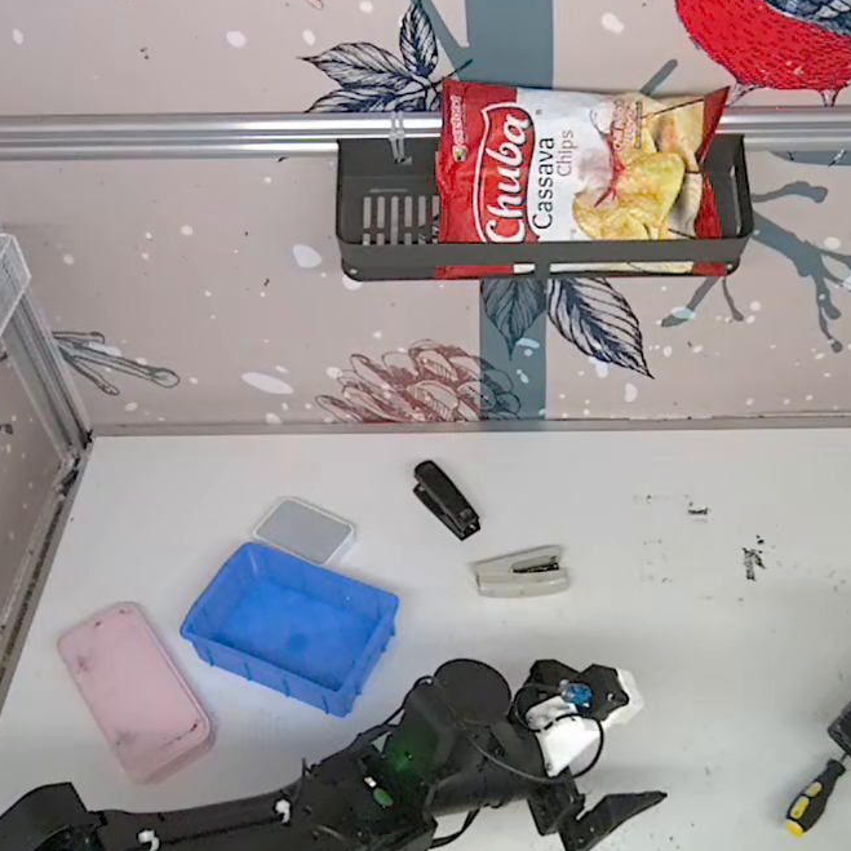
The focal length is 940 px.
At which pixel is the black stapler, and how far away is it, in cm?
(433, 484), 112.5 cm
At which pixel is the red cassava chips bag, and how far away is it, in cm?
(519, 163), 89.0 cm
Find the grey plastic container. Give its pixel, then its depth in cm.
(302, 527), 111.2 cm
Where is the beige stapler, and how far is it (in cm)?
(526, 571), 105.7 cm
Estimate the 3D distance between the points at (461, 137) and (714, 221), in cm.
25.8
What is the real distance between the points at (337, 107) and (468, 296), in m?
0.272
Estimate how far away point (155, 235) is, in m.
1.059
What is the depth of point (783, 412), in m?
1.274
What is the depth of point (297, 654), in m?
1.016
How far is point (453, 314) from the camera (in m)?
1.148
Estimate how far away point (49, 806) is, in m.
0.471
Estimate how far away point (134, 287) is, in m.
1.114
